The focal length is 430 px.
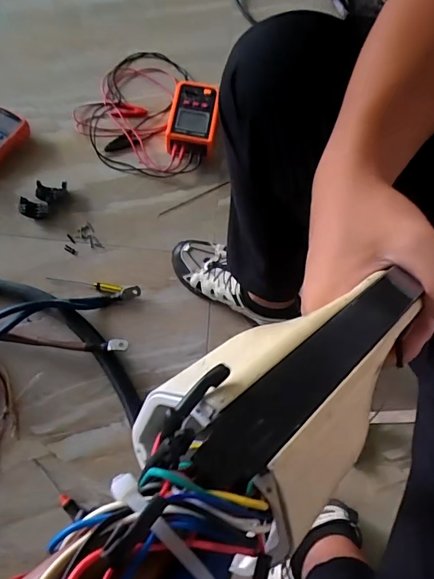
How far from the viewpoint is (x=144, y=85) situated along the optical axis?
1043 mm

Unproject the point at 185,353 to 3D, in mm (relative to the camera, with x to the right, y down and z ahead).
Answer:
(-57, 117, 783)

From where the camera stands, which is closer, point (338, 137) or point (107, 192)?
point (338, 137)

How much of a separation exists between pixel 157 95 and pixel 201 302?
554 mm

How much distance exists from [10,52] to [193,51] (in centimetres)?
54.0

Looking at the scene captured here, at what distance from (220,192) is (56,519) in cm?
67.6

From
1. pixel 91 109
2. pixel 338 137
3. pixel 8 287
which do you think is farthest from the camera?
pixel 91 109

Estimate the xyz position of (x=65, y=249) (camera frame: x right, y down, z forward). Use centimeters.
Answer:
(-30.2, -7.9, 85.7)

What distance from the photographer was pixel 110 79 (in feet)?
3.39

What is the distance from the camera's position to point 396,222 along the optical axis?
232 millimetres

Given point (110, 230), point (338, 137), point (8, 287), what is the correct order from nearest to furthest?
1. point (338, 137)
2. point (8, 287)
3. point (110, 230)

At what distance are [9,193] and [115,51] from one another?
0.50 metres

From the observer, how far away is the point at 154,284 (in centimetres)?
84.1

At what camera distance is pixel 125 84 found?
3.385 ft

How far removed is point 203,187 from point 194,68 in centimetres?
38.0

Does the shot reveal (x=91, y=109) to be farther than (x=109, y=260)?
Yes

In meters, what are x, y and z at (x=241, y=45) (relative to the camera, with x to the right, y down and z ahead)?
(0.022, -0.216, 0.381)

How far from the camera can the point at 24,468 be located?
69.6 centimetres

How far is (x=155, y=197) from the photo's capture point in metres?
0.92

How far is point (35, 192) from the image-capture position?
0.88 metres

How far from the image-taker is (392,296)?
0.21m

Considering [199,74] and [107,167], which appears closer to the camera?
[107,167]

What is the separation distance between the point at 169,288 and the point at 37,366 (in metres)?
0.27
